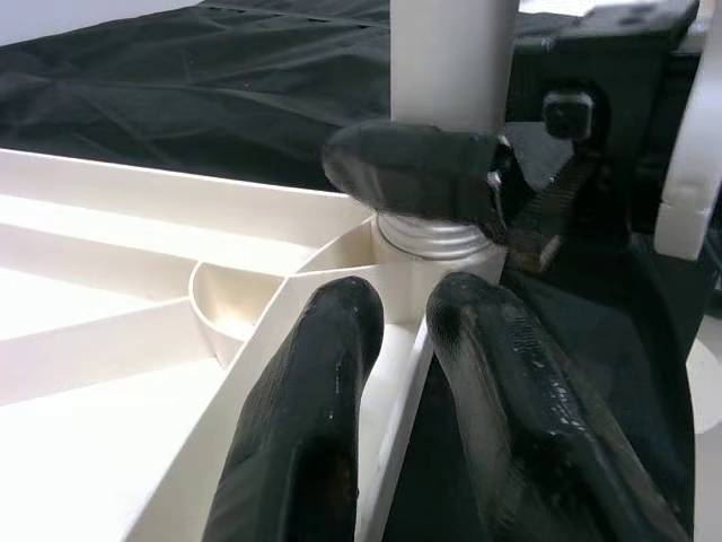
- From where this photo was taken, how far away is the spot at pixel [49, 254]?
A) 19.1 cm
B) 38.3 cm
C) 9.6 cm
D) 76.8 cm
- A
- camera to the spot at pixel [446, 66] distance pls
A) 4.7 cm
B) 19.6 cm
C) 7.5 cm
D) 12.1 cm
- D
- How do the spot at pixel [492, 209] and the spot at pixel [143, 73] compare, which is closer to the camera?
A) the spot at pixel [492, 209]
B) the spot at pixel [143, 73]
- A
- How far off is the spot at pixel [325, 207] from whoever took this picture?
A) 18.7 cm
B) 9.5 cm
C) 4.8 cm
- A
